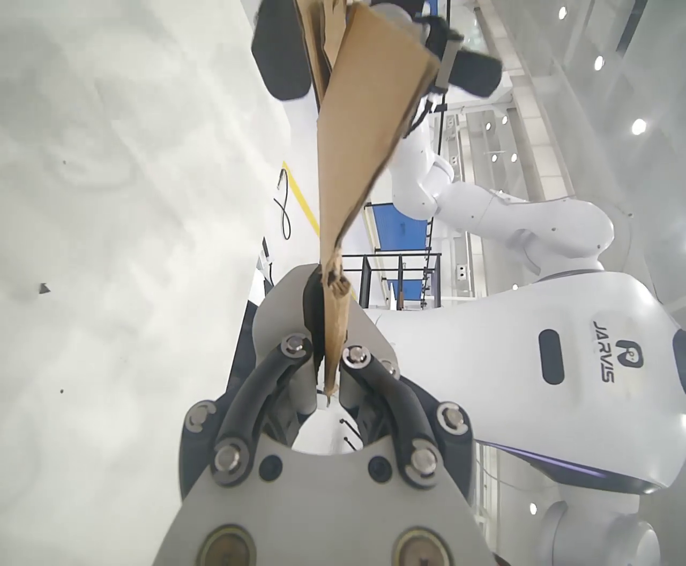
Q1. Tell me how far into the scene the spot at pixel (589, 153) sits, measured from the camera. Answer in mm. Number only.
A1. 3571

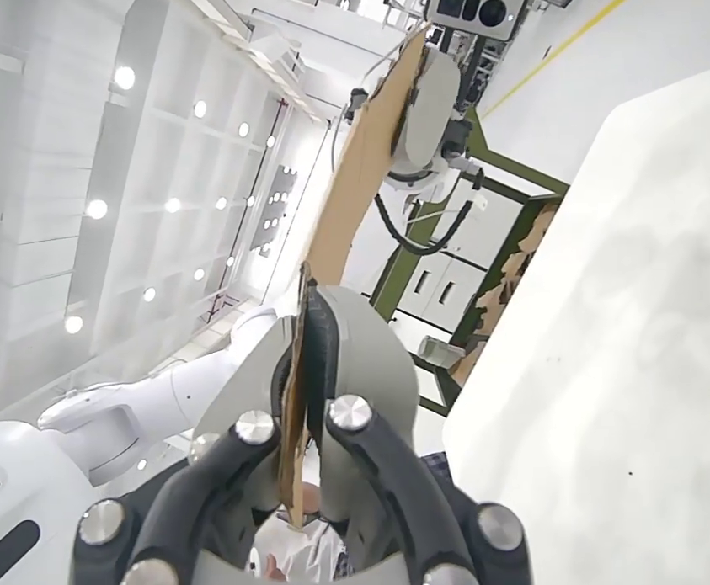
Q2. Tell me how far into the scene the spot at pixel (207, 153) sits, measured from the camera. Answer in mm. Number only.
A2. 6339

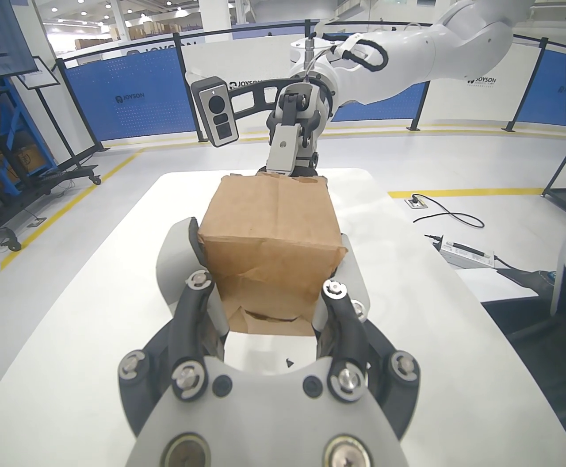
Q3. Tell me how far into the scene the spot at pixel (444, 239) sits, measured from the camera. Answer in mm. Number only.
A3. 1100

